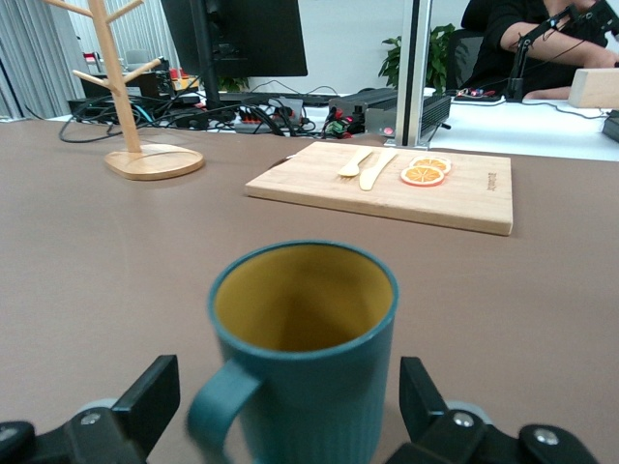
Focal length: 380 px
**Question:** To get the cup over to the cutting board at (471,200), would it have to go right or left in the image?
**Answer:** Right

**Question:** From the handle at (220,400) to the cup at (302,311): what is the 3D move in camera-relative left/right, up/down and forward/back? Report lengths in inches.
**Answer:** Right: 1.0 in, up: 0.6 in, forward: 3.3 in

**Question:** From what you can see on screen, is the handle up or down from the cutting board at (471,200)?
**Answer:** Down

**Question:** Looking at the cup, would the cutting board at (471,200) have to come closer to the camera or go farther from it to end up there?
**Answer:** Closer

